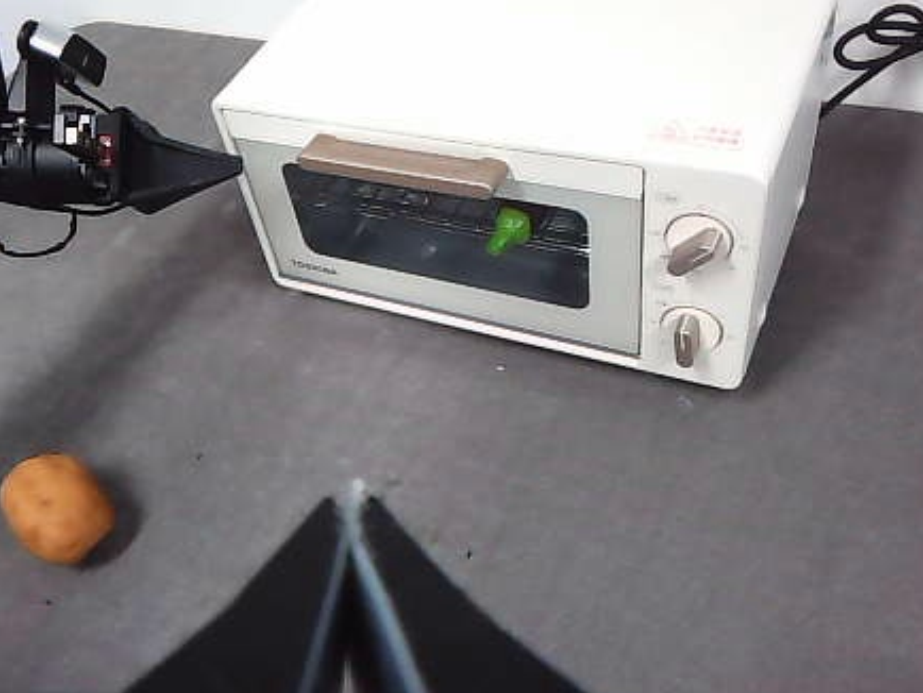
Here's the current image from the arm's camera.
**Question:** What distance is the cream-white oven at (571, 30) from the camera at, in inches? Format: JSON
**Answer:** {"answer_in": 24.7}

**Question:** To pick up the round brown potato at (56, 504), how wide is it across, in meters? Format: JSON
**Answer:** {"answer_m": 0.081}

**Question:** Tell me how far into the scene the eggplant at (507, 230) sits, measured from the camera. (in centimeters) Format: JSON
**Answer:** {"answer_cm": 61.6}

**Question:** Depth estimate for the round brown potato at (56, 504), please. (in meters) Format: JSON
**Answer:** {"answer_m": 0.627}

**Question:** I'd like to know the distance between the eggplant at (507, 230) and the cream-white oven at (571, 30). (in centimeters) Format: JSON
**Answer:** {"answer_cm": 13.9}

